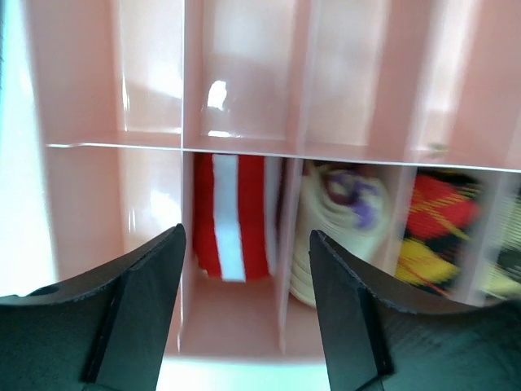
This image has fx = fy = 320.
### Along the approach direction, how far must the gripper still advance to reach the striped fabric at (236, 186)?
0.031 metres

